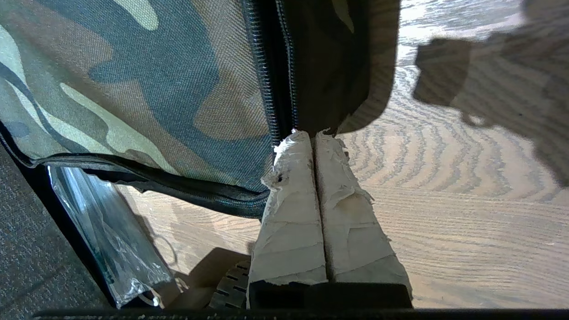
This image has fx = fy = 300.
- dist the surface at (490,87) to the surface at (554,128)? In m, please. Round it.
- Just about 0.06 m.
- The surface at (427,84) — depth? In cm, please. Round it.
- Close to 27 cm.
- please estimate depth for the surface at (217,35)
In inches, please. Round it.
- Maybe 5 in.
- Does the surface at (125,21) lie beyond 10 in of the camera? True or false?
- False
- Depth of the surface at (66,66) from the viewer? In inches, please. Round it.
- 8 in or so.
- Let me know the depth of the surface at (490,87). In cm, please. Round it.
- Roughly 24 cm from the viewpoint.
